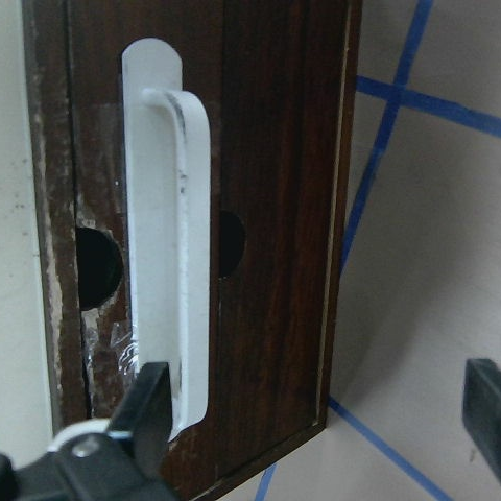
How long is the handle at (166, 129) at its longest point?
roughly 7.0 inches
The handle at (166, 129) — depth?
roughly 8.5 inches
